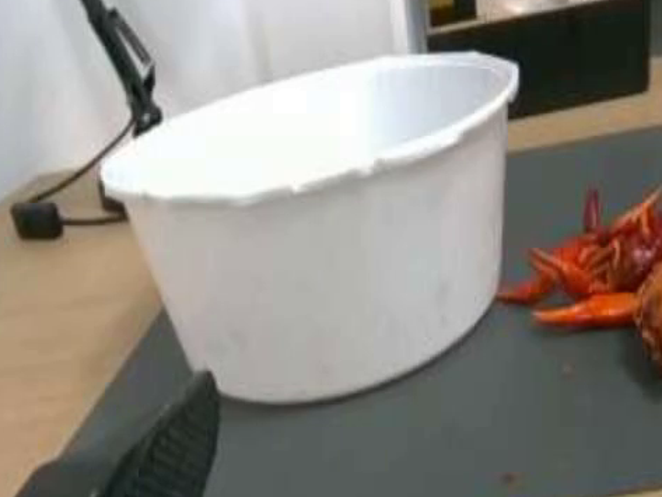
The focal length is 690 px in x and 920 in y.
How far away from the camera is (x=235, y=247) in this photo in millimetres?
325

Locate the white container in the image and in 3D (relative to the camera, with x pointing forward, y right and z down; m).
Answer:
(322, 221), at (0.316, -0.002, -0.008)

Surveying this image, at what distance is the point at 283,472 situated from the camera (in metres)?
0.31

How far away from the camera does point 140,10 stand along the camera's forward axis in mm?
900

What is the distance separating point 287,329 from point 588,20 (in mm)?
511

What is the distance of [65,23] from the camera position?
916mm

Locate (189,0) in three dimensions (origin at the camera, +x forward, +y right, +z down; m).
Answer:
(0.886, -0.165, -0.225)

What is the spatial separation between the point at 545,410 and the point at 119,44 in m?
0.60

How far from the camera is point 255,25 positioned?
2.870 ft

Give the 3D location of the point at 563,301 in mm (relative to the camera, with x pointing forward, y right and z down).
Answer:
(358, 128, 22)

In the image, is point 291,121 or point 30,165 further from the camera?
point 30,165

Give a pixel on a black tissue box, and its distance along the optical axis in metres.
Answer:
[567, 38], 0.704 metres

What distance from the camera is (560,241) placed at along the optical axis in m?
0.42

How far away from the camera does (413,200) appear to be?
1.035ft

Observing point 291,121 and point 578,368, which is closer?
point 578,368

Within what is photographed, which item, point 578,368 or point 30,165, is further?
point 30,165

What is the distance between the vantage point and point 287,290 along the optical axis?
327mm

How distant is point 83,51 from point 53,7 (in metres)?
0.05

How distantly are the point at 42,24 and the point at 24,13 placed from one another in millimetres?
23
